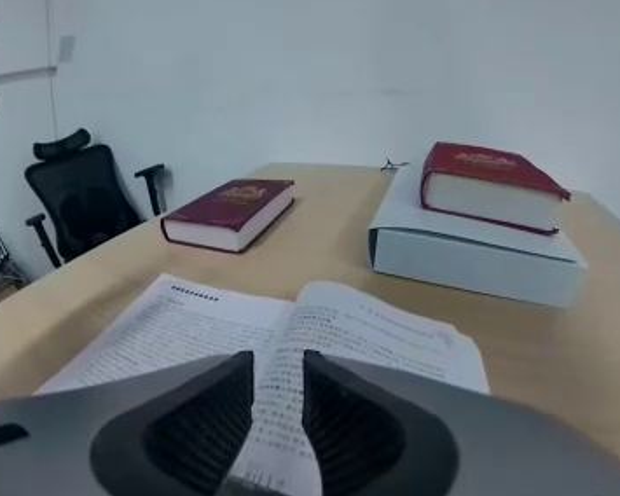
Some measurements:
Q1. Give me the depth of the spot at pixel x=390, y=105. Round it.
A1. Its depth is about 67 centimetres.

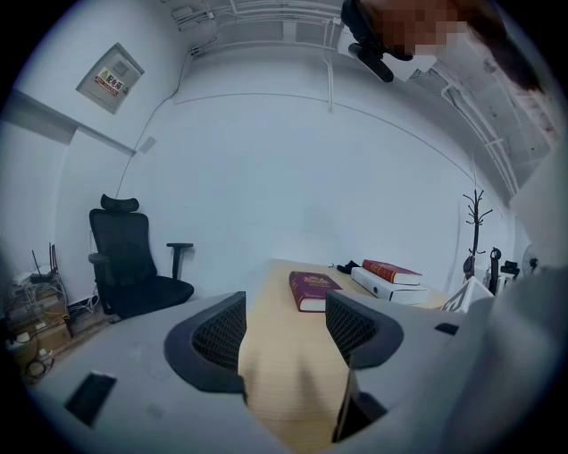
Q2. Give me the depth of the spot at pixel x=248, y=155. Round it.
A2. Its depth is about 89 centimetres.

